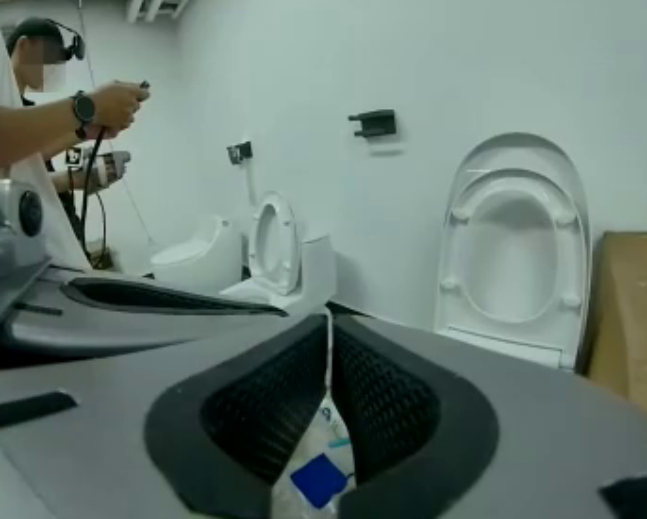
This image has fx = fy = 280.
Is it the case that pixel x=472, y=359 lies farther from the camera than pixel x=149, y=133?
Answer: nope
Is it the case that pixel x=259, y=236 lies farther from the camera than pixel x=112, y=42?
Answer: nope
What's the distance to pixel x=182, y=170 from the camera position?
Answer: 2.58 meters
I want to know how far pixel x=191, y=119 is from the camera.
Answer: 2.42 meters
Work out how far pixel x=180, y=180 is from the camera's viewpoint.
Answer: 2.59 meters
